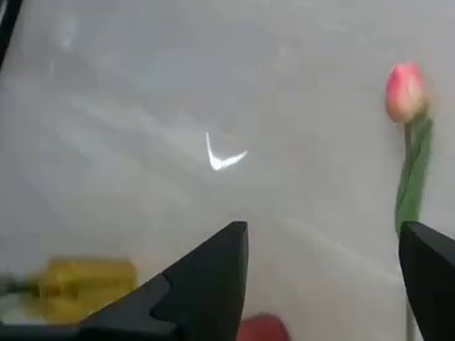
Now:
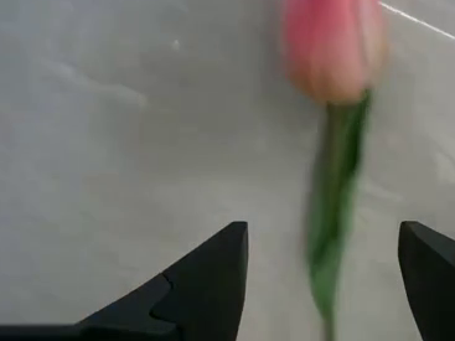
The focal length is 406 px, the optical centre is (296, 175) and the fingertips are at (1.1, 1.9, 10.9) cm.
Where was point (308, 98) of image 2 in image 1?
[396, 124]
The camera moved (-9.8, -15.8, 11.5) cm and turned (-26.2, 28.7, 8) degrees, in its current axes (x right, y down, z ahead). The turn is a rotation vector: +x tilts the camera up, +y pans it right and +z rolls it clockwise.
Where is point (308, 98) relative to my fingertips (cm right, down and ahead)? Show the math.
In image 1: (396, 124)
Lens distortion: small
Without the rotation = (396, 124) rotated by (26.2, -28.7, -8) degrees = (158, -99)
Parallax in y = -99 - 98 = -197 px
Pixels from centre = -99 - 175 = -274 px
Depth = (focal length * move down - pixels from centre * move ahead) / parallax = (406 * (-15.8) - (-274) * 11.5) / (-197) = (-6414.8 - (-3151)) / (-197) = -3263.8 / (-197) = 16.6 cm
Right of the camera = (x - centre x) * depth / focal length = (308 - 296) * 16.6 / 406 = 0.5 cm
Down from the camera = (y - centre y) * depth / focal length = (98 - 175) * 16.6 / 406 = -3.1 cm
From the fingertips = (right, down, depth) - fingertips = (0.5, -3.1, 16.6) - (1.1, 1.9, 10.9) = (-0.6, -5.0, 5.7) cm
Is that point where the fingertips would close? no
